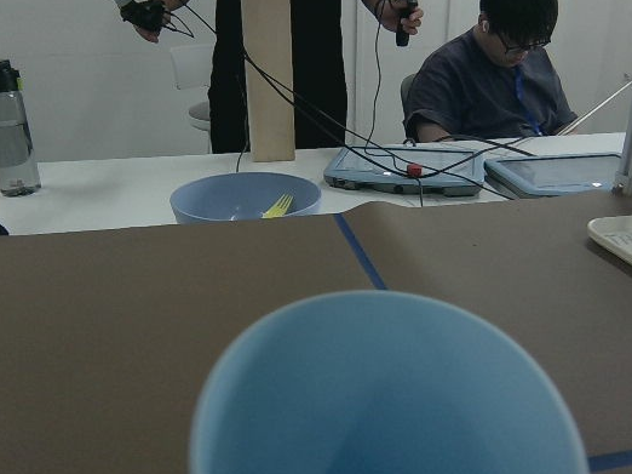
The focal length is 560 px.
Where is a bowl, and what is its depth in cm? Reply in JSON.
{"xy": [237, 195], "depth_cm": 80.9}
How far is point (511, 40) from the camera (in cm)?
151.8
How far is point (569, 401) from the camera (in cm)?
35.6
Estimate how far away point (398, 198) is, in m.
0.995
